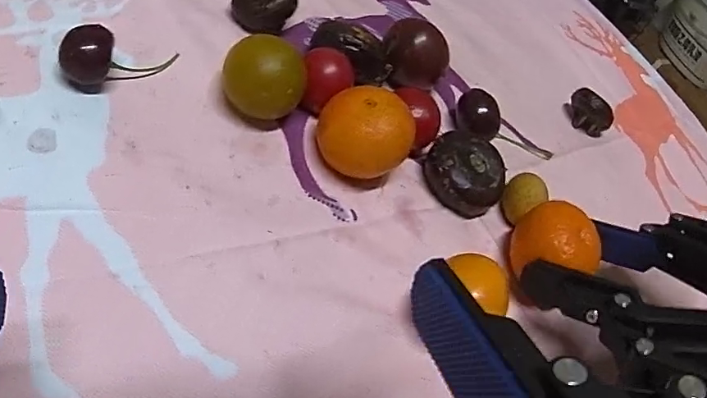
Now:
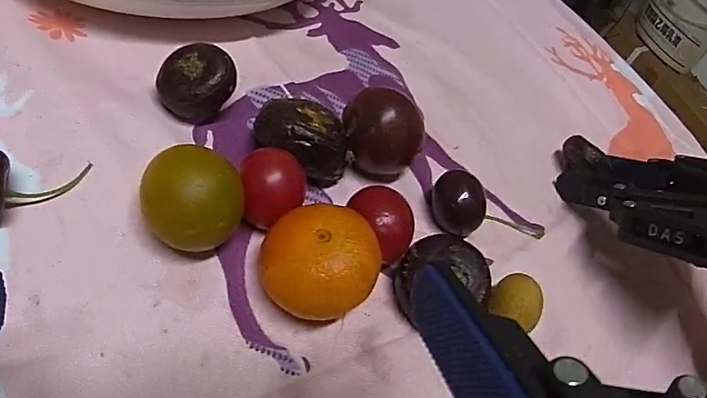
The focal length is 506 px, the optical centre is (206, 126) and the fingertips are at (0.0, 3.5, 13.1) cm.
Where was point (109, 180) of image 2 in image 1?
[194, 67]
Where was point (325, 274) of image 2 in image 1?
[372, 129]
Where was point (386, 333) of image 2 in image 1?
[419, 203]
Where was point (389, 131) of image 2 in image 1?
[421, 51]
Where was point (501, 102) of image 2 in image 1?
[518, 59]
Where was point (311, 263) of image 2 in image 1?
[361, 119]
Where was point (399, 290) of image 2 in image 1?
[428, 173]
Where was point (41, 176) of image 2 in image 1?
[136, 61]
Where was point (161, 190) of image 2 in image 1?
[241, 62]
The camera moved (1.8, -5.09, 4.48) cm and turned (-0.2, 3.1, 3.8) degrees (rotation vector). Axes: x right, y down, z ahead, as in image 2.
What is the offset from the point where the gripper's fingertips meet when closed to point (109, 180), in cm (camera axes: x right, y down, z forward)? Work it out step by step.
Match in image 1: (194, 67)
Lens distortion: small
Without the rotation = (194, 67) rotated by (0.2, -3.1, -3.8) degrees = (163, 67)
Disparity in y = 67 − 180 = -113 px
Pixels from centre = 67 − 126 = -59 px
Depth = (focal length × move down − pixels from centre × move ahead) / disparity = (506 × (-5.09) − (-59) × 4.48) / (-113) = (-2575.54 − (-264.32)) / (-113) = -2311.22 / (-113) = 20.5 cm
Right of the camera = (x − centre x) × depth / focal length = (109 − 206) × 20.5 / 506 = -3.9 cm
Down from the camera = (y − centre y) × depth / focal length = (180 − 126) × 20.5 / 506 = 2.2 cm
Offset = (right, down, depth) − fingertips = (-3.9, 2.2, 20.5) − (0.0, 3.5, 13.1) = (-3.9, -1.3, 7.4) cm
Is that point where the fingertips would close? no
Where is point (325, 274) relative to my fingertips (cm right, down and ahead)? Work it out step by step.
Match in image 1: (372, 129)
Lens distortion: small
Without the rotation = (372, 129) rotated by (0.2, -3.1, -3.8) degrees = (342, 117)
Disparity in y = 117 − 274 = -157 px
Pixels from centre = 117 − 126 = -9 px
Depth = (focal length × move down − pixels from centre × move ahead) / disparity = (506 × (-5.09) − (-9) × 4.48) / (-157) = (-2575.54 − (-40.32)) / (-157) = -2535.22 / (-157) = 16.1 cm
Right of the camera ≈ 4.0 cm
Down from the camera ≈ 5.0 cm
Offset = (right, down, depth) − fingertips = (4.0, 5.0, 16.1) − (0.0, 3.5, 13.1) = (4.0, 1.5, 3.0) cm
Is that point where the fingertips would close? no
